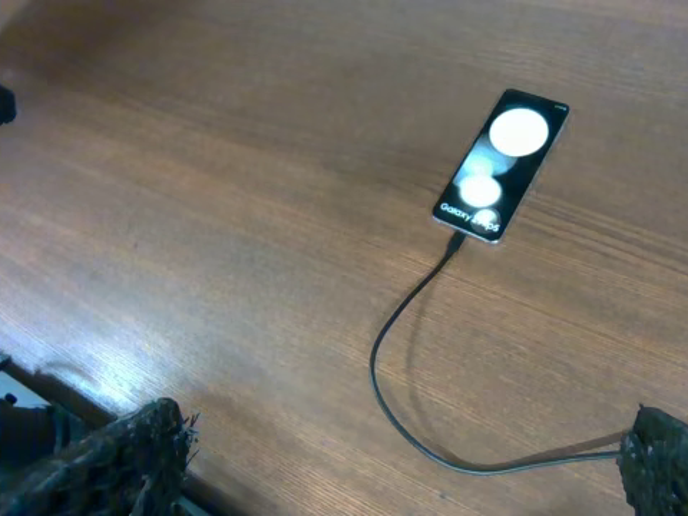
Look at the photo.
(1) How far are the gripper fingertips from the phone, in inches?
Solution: About 14.5 in
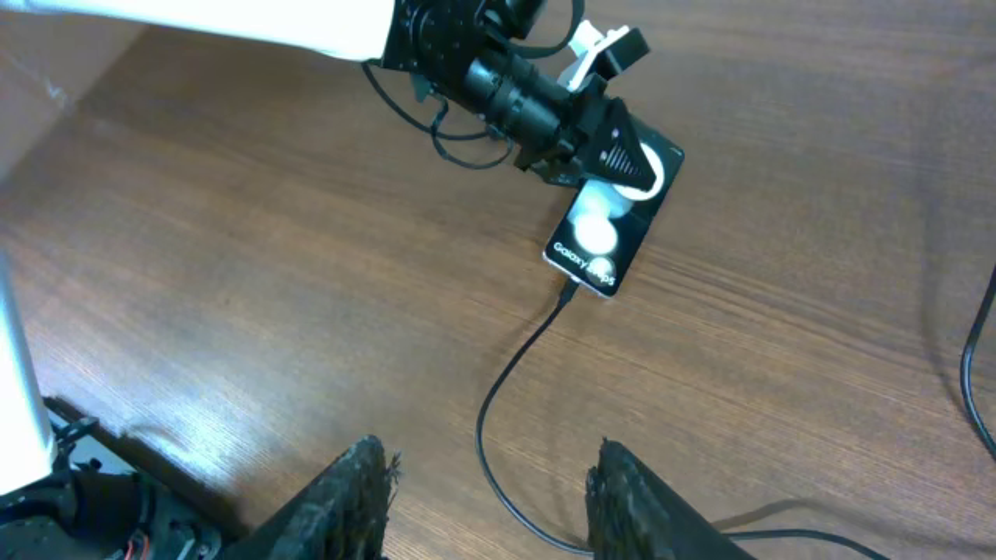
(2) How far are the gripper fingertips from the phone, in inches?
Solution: About 14.4 in
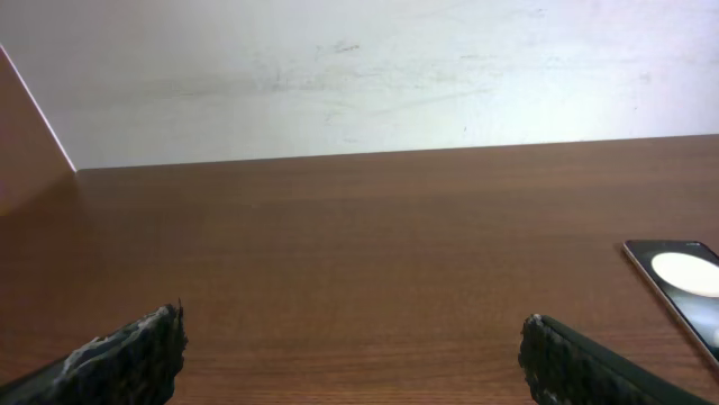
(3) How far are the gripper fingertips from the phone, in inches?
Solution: About 15.1 in
